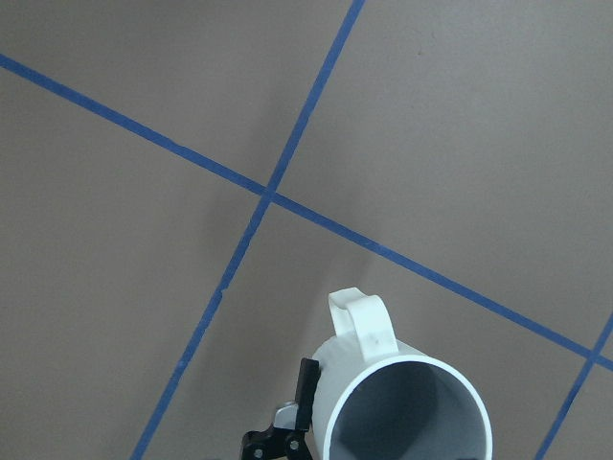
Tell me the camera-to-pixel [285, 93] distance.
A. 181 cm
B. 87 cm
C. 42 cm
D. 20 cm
C.
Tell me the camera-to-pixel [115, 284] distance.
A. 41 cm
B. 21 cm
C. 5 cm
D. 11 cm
A.
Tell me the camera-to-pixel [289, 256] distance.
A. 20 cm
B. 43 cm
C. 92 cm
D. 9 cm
B.
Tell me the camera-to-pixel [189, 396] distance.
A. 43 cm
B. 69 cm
A.
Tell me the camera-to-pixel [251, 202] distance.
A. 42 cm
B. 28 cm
A.
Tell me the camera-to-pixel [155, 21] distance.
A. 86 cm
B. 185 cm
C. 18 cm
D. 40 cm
D.
